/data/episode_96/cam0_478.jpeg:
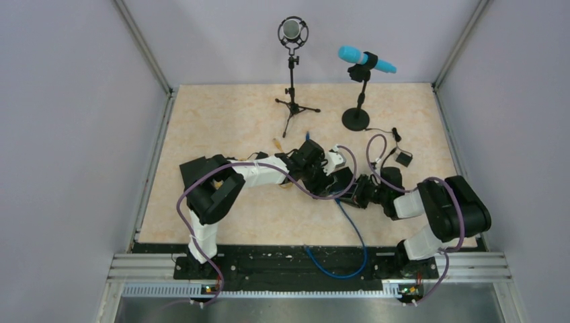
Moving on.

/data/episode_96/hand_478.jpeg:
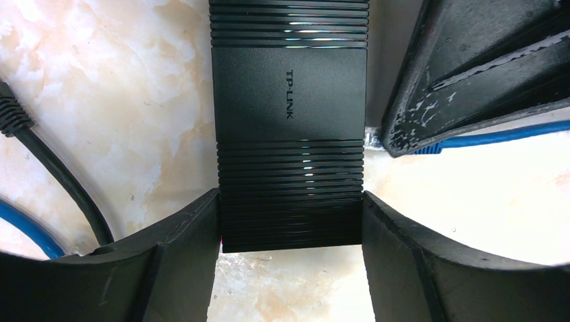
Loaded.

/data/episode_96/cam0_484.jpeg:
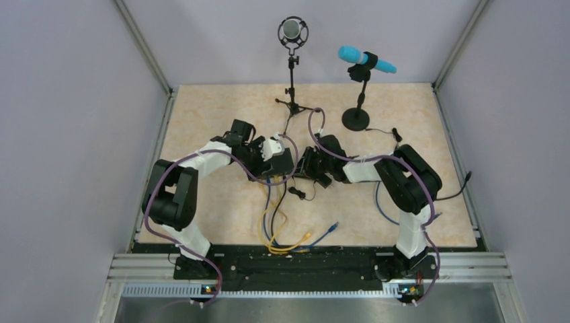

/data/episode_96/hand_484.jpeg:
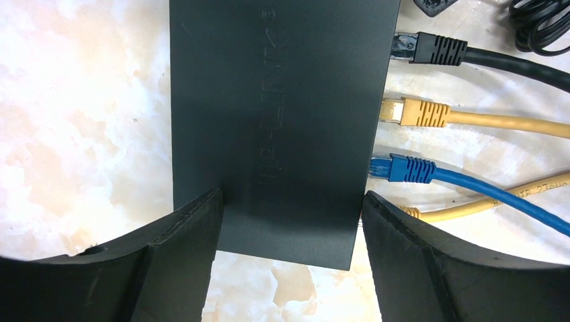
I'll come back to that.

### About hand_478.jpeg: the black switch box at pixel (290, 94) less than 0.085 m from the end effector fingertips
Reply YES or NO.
YES

